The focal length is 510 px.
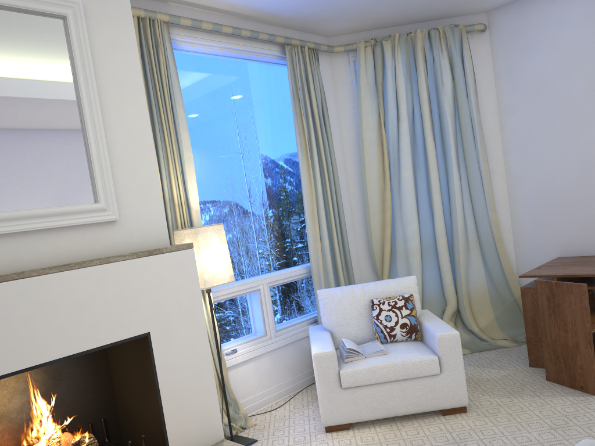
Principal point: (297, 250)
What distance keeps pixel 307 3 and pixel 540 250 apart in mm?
2450

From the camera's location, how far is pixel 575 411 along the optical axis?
2.61 meters

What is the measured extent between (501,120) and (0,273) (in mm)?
3534

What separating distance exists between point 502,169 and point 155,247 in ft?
9.31

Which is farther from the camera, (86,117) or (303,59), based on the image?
(303,59)

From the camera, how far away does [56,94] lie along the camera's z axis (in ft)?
6.90

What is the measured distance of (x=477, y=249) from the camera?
3.96 meters

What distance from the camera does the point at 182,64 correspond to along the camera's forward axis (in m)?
3.10

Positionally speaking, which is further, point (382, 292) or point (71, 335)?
point (382, 292)

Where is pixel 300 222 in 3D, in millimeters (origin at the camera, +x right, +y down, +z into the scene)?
(19, -207, 3740)

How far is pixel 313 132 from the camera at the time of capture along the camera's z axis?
3625 mm

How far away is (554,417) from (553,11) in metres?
2.75

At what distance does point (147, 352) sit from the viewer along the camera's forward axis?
7.45 ft

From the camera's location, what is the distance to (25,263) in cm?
200

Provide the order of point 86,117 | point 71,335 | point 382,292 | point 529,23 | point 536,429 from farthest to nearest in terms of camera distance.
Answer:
point 529,23, point 382,292, point 536,429, point 86,117, point 71,335

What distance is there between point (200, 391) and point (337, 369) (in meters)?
0.75

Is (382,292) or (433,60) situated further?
(433,60)

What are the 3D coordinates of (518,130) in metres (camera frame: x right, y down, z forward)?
(1.66, -0.90, 3.88)

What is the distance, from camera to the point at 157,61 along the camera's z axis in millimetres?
2819

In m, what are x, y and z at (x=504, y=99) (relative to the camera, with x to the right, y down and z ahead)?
(1.57, -1.16, 3.92)

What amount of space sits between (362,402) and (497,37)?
9.56 feet

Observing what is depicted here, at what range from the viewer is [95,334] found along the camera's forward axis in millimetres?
2072

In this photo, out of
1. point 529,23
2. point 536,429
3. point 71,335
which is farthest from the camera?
point 529,23
